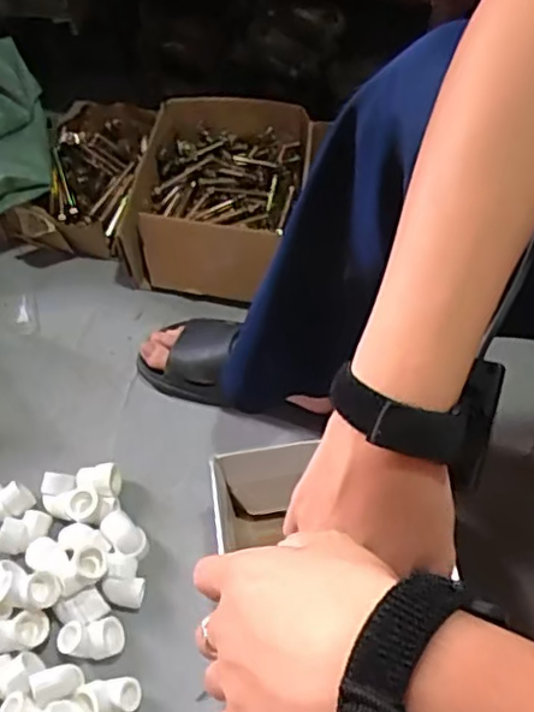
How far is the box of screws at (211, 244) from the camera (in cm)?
94.1
